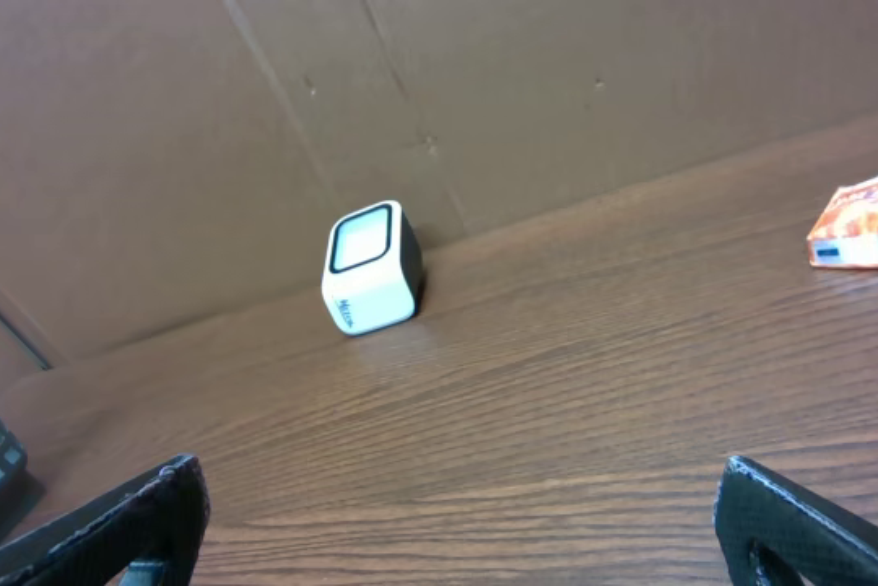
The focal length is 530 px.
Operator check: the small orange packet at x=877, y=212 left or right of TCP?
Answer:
right
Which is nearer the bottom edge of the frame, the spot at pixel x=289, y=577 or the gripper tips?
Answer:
the spot at pixel x=289, y=577
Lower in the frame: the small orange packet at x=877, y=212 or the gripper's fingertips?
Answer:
the gripper's fingertips
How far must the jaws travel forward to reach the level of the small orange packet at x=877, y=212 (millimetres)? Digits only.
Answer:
246
